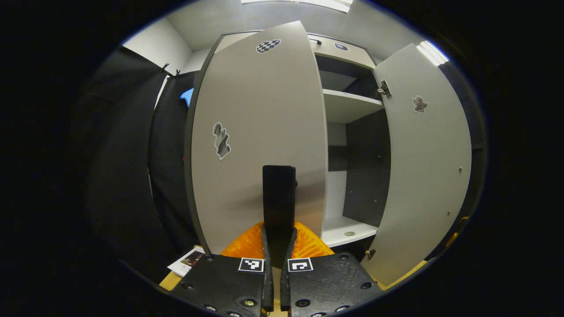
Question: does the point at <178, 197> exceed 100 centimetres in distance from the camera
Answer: no

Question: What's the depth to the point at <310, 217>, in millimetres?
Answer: 173 millimetres

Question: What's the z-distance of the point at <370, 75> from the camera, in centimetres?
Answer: 22.1 centimetres

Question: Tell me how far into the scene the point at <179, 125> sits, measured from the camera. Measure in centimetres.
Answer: 49.9 centimetres

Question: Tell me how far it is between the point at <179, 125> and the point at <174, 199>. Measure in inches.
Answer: 15.0 inches

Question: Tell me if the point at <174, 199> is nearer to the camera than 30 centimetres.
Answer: no

